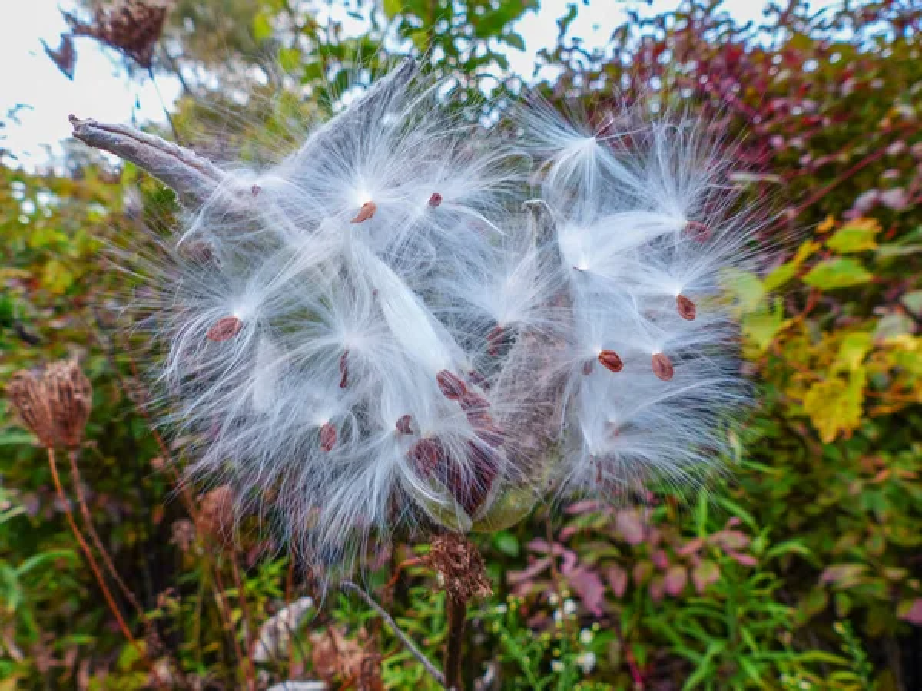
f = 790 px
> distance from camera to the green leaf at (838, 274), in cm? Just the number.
48.7
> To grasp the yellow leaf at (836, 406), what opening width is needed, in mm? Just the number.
51
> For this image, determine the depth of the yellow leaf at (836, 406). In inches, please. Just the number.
20.1
